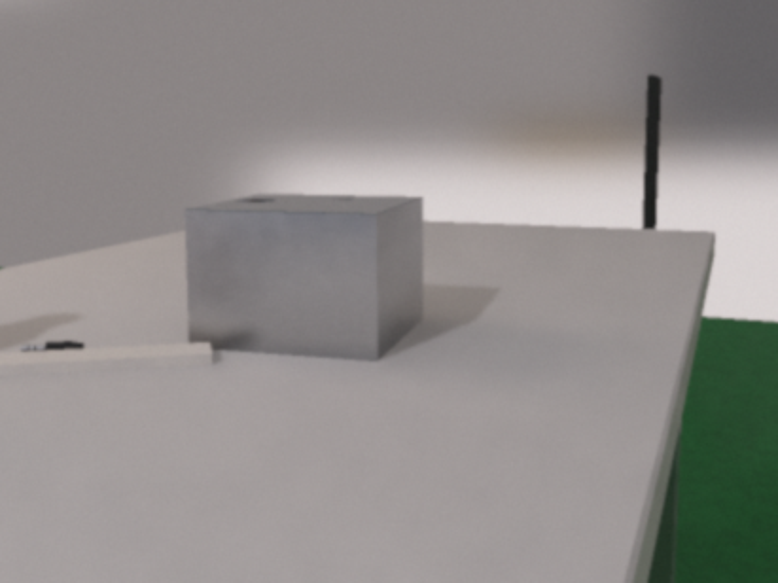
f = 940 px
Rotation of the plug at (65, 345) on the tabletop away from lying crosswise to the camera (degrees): 6°
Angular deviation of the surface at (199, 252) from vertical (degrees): 0°
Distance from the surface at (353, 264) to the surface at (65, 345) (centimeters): 16.8cm
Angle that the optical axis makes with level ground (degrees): 11°
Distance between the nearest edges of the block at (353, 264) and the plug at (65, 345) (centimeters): 5.8cm
